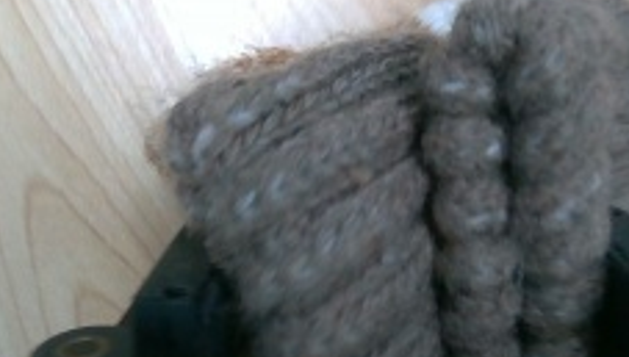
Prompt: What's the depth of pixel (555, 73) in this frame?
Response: Pixel (555, 73) sits about 7.4cm away.

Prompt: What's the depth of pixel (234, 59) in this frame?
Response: Pixel (234, 59) sits about 16.3cm away.

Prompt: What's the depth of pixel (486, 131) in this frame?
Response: Pixel (486, 131) sits about 7.8cm away.

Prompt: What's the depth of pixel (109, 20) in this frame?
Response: Pixel (109, 20) sits about 15.7cm away.

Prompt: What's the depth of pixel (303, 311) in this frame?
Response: Pixel (303, 311) sits about 7.6cm away.

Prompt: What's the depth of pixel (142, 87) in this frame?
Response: Pixel (142, 87) sits about 15.7cm away.

